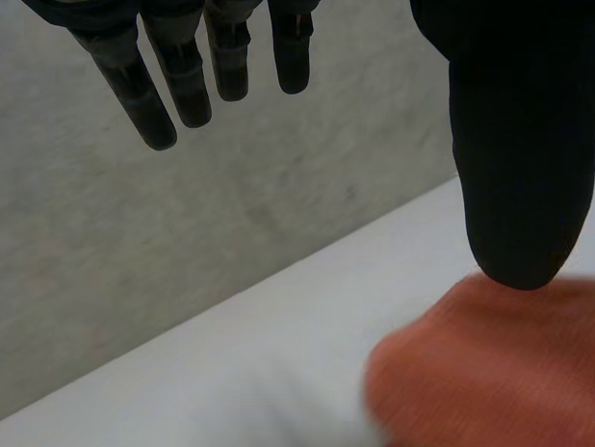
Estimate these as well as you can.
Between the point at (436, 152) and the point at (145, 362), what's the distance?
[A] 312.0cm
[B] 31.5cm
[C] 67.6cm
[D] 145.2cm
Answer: [C] 67.6cm
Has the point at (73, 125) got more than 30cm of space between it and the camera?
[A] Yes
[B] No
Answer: [A] Yes
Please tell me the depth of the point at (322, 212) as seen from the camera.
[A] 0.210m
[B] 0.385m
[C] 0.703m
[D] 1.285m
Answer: [C] 0.703m
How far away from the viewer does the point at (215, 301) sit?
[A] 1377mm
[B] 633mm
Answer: [B] 633mm
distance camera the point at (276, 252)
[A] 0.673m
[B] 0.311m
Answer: [A] 0.673m
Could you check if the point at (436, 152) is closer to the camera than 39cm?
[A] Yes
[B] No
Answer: [B] No
